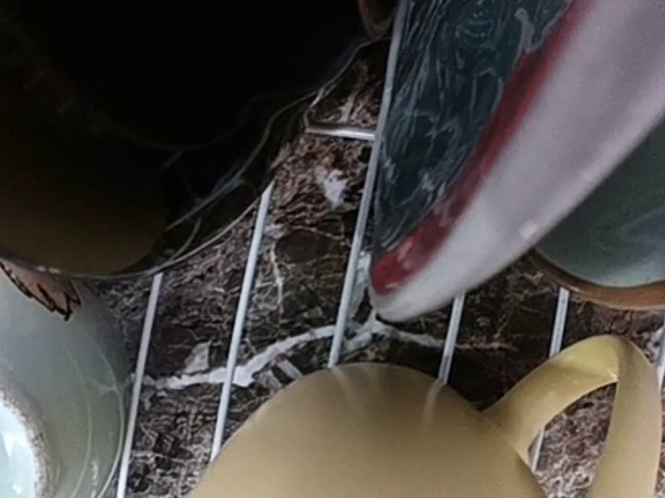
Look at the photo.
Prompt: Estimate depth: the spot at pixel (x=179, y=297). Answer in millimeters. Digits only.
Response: 191

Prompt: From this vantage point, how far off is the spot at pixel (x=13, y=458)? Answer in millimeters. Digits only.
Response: 106

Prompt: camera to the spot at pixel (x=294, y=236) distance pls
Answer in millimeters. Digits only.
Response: 185

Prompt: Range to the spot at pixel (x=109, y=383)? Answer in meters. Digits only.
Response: 0.15

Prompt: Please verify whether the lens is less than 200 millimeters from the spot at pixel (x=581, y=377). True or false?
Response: True.

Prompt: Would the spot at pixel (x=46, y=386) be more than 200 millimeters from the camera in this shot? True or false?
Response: False.

